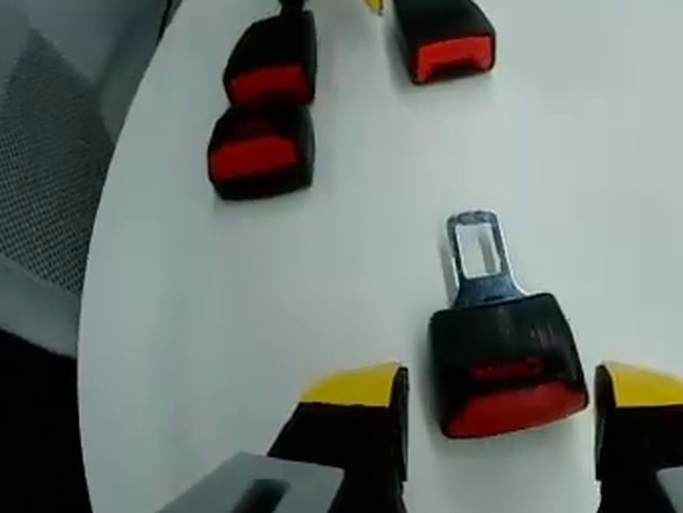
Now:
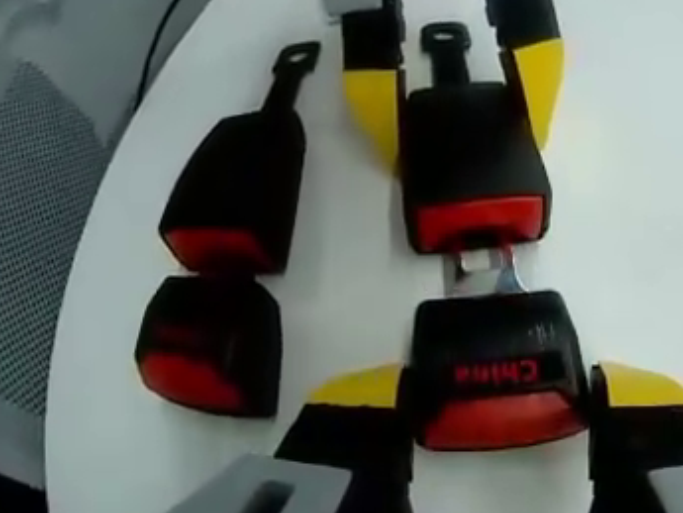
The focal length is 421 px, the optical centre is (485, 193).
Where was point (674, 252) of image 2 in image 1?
[578, 81]
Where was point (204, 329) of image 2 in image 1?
[270, 115]
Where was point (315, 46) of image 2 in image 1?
out of view
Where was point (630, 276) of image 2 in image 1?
[548, 92]
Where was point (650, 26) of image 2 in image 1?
out of view
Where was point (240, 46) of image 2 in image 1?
out of view
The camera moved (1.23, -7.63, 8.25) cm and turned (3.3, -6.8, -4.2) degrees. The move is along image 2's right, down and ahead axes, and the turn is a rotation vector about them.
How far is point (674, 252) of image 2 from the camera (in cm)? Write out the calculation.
In image 1: (578, 81)
Lens distortion: too large to triangulate
Estimated depth ≈ 16.7 cm
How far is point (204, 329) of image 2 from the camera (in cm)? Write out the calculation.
In image 1: (270, 115)
Lens distortion: too large to triangulate
Estimated depth ≈ 10.7 cm
